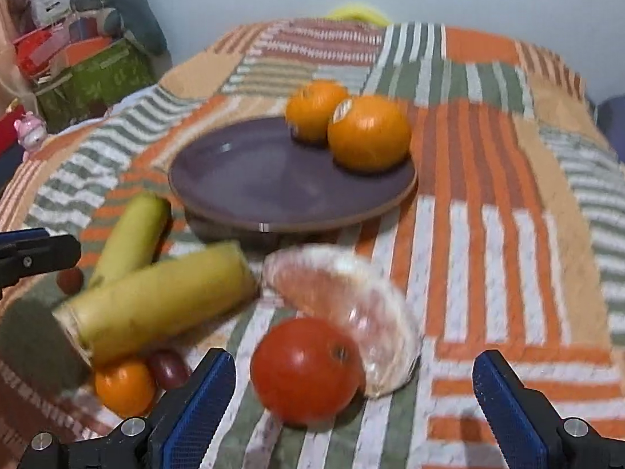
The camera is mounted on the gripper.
Q: If the image is given a quarter turn counterclockwise, would the red tomato at (304, 369) end up above or below the dark grape at (169, 366)?
A: above
Q: A point further along the ray from the dark grape at (169, 366) past the peeled pomelo wedge lies on which side of the peeled pomelo wedge, right or left?
A: right
